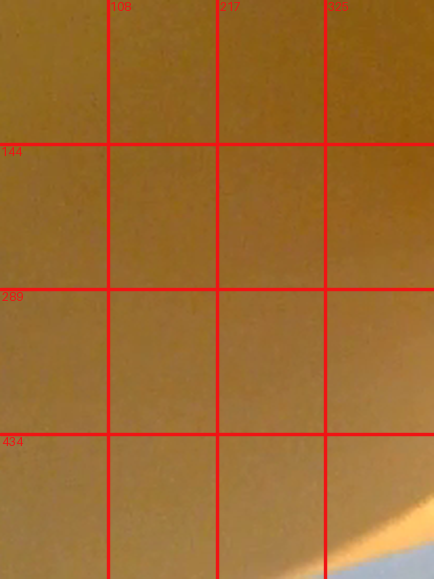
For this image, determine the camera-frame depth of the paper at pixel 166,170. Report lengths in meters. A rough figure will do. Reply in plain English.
Close to 0.08 m.
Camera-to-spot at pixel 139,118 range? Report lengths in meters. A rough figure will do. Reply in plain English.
Maybe 0.08 m.
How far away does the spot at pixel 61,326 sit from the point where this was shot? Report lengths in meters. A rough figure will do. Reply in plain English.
The spot at pixel 61,326 sits about 0.09 m away.
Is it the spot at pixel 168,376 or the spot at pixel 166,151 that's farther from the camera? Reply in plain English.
I'd go with the spot at pixel 168,376.
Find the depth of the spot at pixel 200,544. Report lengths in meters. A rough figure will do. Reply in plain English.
Its depth is about 0.13 m.
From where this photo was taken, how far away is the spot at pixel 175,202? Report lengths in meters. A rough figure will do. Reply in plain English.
About 0.08 m.
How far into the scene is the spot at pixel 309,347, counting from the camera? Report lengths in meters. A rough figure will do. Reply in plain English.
That's 0.10 m.
